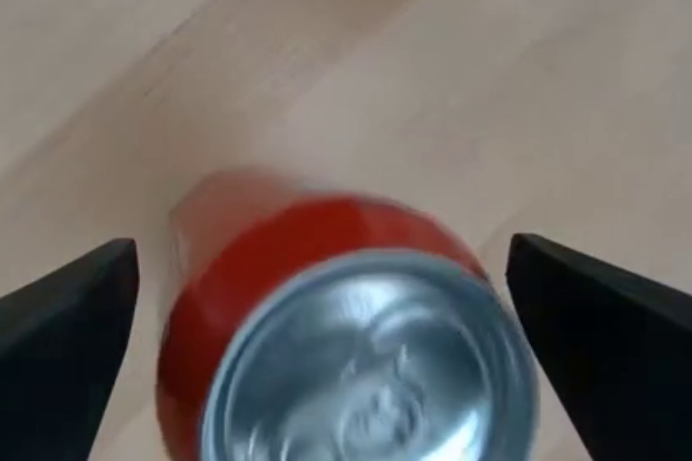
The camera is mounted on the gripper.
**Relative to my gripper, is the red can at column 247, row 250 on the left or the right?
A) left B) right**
A)

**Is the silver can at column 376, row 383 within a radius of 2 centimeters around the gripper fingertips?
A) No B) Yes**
A)

